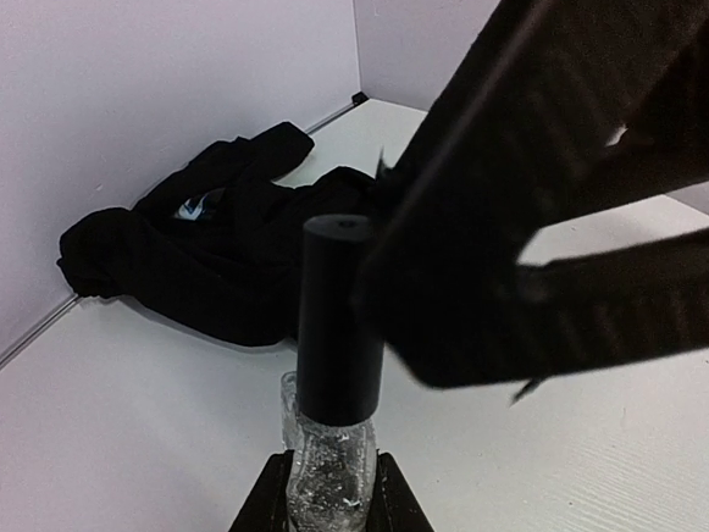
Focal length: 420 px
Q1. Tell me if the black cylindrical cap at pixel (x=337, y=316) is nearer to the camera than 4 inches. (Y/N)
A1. Y.

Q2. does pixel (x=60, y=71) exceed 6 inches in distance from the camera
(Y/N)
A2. Y.

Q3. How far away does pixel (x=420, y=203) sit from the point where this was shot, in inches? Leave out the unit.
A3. 1.5

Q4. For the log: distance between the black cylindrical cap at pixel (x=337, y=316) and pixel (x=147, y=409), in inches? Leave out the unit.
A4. 13.9

